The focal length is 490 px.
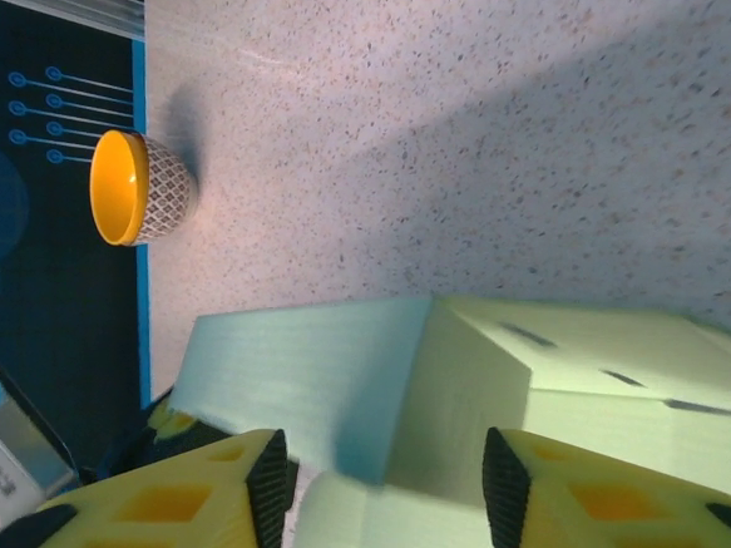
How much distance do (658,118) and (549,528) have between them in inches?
7.40

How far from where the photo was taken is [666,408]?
188 millimetres

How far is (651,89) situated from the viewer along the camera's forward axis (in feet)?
0.638

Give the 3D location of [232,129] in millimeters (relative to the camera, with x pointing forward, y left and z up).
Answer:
(466, 125, 136)

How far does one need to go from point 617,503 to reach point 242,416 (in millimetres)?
101

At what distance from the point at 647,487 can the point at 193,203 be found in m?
0.511

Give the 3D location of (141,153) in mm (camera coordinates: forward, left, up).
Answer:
(463, 210, 113)

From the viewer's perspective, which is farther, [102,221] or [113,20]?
[113,20]

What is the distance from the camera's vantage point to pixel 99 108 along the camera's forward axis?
683mm

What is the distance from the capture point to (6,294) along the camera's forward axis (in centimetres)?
60.2

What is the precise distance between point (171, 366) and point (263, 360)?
1.590ft

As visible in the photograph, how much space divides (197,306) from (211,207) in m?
0.107

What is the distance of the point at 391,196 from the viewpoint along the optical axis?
12.06 inches

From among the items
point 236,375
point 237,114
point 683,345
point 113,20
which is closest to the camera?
point 236,375

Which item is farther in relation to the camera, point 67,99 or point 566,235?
point 67,99

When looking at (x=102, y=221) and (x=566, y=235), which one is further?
(x=102, y=221)

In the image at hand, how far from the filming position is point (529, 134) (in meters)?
0.235

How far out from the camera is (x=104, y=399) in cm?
66.1

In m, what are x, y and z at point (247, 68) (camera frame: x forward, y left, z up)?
(0.443, 0.106, 0.185)

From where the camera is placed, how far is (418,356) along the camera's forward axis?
9.1 centimetres

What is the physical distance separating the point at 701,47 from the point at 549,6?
73 mm

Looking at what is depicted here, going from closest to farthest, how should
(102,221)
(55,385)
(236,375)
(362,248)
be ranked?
(236,375), (362,248), (102,221), (55,385)

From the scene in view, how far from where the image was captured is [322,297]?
35.9 centimetres
